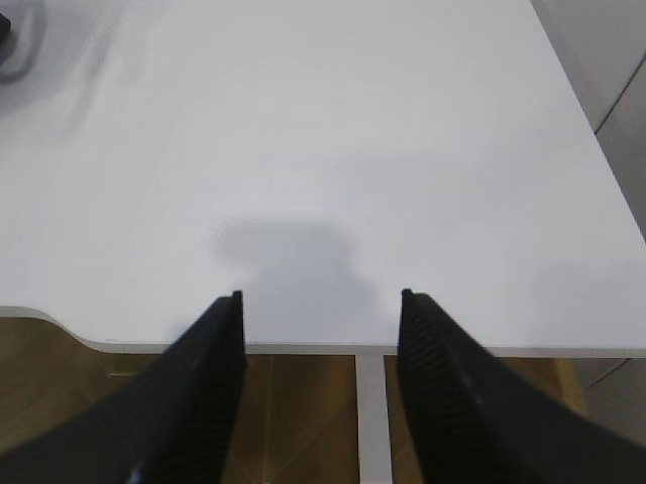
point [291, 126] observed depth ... 44 cm
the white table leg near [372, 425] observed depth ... 101 cm
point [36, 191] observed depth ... 39 cm
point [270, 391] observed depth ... 107 cm
